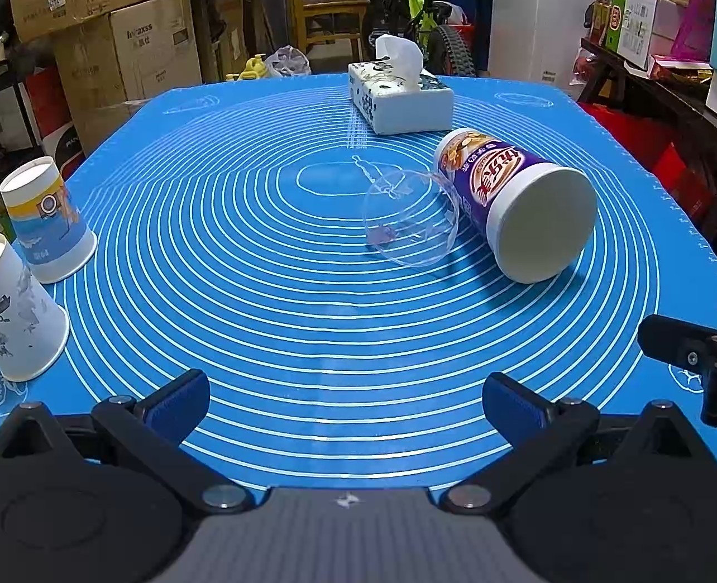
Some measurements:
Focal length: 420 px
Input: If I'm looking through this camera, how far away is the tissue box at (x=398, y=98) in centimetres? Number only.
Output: 38.5
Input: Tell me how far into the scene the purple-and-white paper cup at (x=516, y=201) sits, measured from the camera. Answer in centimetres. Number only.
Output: 21.4
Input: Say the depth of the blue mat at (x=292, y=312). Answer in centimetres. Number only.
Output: 24.4
